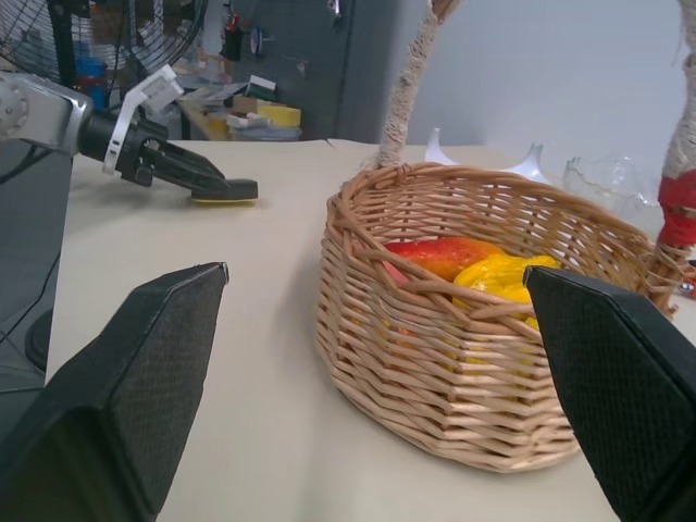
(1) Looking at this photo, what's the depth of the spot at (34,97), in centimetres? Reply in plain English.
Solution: The spot at (34,97) is at a depth of 35cm.
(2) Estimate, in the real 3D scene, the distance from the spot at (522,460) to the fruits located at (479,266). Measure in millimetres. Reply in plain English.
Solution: A string stretched from the spot at (522,460) to the fruits located at (479,266) would measure 131mm.
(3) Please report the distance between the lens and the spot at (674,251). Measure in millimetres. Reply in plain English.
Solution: The distance from the camera to the spot at (674,251) is 180mm.
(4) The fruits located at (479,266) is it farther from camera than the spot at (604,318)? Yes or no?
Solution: Yes.
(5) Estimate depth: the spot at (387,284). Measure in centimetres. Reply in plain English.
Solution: From where the picture was taken, the spot at (387,284) is about 18cm away.
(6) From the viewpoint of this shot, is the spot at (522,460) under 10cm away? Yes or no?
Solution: No.
